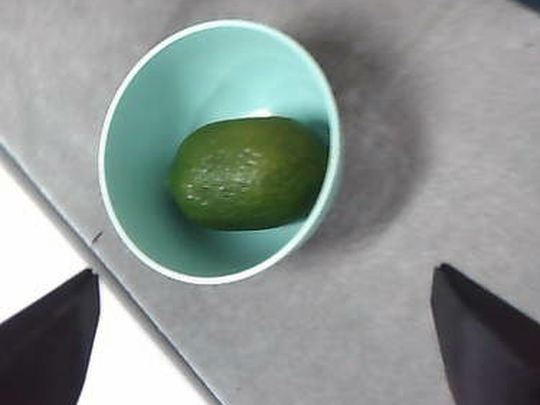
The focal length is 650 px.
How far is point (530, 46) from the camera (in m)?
0.296
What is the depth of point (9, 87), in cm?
41.9
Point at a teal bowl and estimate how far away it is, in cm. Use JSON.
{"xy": [216, 69], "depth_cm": 32.7}
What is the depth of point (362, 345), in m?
0.299
